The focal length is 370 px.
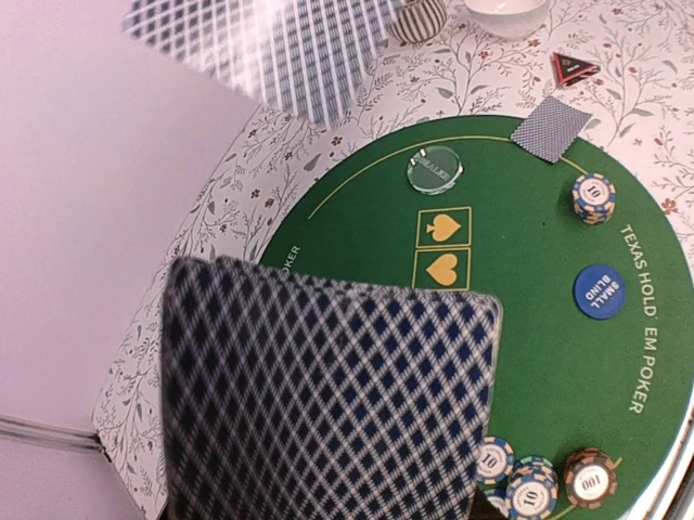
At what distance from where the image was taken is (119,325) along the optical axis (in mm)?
551

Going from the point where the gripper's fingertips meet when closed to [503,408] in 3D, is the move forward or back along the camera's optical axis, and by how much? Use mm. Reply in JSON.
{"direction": "forward", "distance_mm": 174}

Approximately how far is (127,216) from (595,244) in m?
0.620

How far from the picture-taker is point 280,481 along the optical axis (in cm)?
5.2

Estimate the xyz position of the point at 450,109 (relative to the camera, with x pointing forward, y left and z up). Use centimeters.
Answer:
(42.0, -13.1, 18.0)

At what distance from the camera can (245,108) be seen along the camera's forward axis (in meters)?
0.622

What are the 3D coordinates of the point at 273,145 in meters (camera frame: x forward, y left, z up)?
(0.557, 0.111, 0.173)

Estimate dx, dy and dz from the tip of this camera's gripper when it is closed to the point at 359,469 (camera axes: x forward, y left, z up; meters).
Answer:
(-0.040, -0.002, 0.017)

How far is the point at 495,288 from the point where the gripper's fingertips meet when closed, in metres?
0.257

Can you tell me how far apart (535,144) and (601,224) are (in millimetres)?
113

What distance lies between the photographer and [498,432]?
260mm

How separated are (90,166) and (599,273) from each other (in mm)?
637

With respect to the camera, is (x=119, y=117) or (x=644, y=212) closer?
(x=644, y=212)

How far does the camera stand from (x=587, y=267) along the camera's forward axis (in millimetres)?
276

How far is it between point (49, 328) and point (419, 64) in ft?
2.292

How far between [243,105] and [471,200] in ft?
1.512

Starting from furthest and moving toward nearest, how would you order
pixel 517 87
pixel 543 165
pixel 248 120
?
pixel 248 120 → pixel 517 87 → pixel 543 165

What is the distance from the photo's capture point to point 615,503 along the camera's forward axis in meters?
0.188

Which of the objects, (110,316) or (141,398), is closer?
(141,398)

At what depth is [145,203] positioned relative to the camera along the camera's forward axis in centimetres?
53.6

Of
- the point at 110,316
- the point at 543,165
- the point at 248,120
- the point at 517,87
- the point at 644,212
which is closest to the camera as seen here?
the point at 644,212

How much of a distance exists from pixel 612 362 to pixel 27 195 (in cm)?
69.6

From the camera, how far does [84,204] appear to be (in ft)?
1.492

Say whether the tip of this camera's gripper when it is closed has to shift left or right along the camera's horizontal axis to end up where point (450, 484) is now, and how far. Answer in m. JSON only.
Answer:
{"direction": "right", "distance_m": 0.017}

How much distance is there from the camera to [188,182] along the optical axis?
1.916ft

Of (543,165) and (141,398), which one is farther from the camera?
(141,398)

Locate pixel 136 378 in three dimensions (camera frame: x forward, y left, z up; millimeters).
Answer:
(500, 330, -194)
